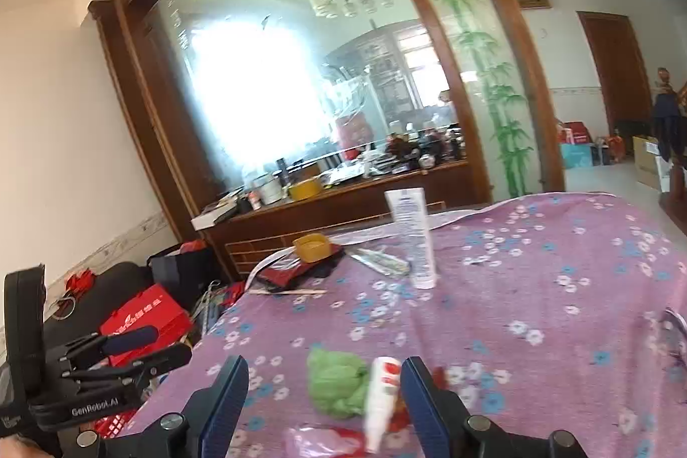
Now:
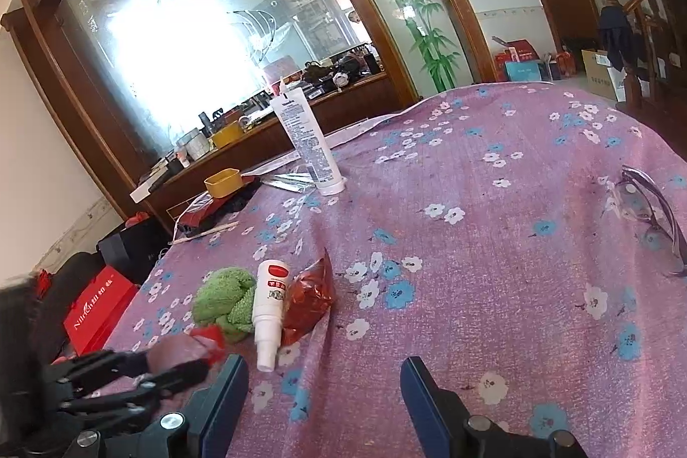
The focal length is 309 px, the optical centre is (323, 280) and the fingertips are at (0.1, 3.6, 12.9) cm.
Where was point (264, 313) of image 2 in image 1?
[378, 405]
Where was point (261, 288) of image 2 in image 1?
[376, 382]
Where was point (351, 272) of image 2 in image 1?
[449, 374]
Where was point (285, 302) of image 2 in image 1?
[395, 396]
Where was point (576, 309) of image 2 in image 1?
[613, 427]
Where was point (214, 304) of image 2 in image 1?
[337, 388]
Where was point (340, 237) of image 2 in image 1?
[437, 337]
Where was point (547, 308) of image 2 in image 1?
[594, 424]
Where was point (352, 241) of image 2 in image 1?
[448, 344]
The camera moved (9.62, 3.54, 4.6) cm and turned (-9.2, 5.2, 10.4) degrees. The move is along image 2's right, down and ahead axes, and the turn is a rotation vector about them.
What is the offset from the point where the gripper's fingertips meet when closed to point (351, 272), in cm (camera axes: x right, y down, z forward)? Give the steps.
Same point in image 1: (449, 374)
Lens distortion: too large to triangulate
Estimated depth ≈ 28.0 cm
Right of the camera = (x - centre x) × depth / focal length = (351 - 323) × 28.0 / 309 = 2.5 cm
Down from the camera = (y - centre y) × depth / focal length = (272 - 280) × 28.0 / 309 = -0.7 cm
From the fingertips = (right, down, depth) - fingertips = (2.5, -0.7, 28.0) - (0.1, 3.6, 12.9) = (2.4, -4.3, 15.1) cm
Between the fingers? no
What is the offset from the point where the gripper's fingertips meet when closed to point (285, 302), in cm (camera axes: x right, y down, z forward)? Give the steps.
Same point in image 1: (395, 396)
Lens distortion: too large to triangulate
Estimated depth ≈ 24.6 cm
Right of the camera = (x - centre x) × depth / focal length = (285 - 323) × 24.6 / 309 = -3.0 cm
Down from the camera = (y - centre y) × depth / focal length = (302 - 280) × 24.6 / 309 = 1.8 cm
From the fingertips = (right, down, depth) - fingertips = (-3.0, 1.8, 24.6) - (0.1, 3.6, 12.9) = (-3.1, -1.8, 11.7) cm
Between the fingers? no
